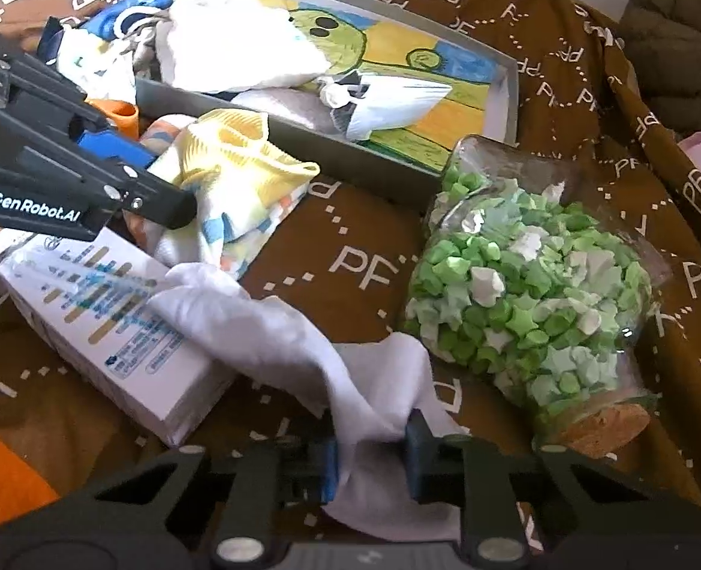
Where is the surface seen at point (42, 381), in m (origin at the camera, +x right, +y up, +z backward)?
(-0.129, -0.038, -0.149)

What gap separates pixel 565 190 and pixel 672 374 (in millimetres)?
122

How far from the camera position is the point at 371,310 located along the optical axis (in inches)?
8.40

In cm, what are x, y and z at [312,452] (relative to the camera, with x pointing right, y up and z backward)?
(-0.9, -3.8, -9.6)

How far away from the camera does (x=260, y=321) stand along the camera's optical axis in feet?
0.422

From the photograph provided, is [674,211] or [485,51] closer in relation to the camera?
[674,211]

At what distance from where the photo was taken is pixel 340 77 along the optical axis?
0.862 feet

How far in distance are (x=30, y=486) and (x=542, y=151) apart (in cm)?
43.1

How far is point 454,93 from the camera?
386 millimetres

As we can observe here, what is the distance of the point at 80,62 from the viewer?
0.725ft

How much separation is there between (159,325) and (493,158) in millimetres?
183

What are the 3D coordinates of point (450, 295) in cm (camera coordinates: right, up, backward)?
(4.2, -0.4, -18.2)

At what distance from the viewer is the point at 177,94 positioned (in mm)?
256

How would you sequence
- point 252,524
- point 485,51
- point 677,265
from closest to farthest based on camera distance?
1. point 252,524
2. point 677,265
3. point 485,51

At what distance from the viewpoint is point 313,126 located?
0.287m

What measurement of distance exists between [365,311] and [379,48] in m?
0.312

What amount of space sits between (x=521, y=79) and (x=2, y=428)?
504 mm

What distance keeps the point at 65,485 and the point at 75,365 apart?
0.049m

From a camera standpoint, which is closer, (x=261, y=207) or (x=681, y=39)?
(x=261, y=207)

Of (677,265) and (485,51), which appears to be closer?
(677,265)

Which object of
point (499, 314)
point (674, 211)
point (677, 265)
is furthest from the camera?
point (674, 211)

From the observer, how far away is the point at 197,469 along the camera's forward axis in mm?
77

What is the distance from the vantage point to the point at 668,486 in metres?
0.144
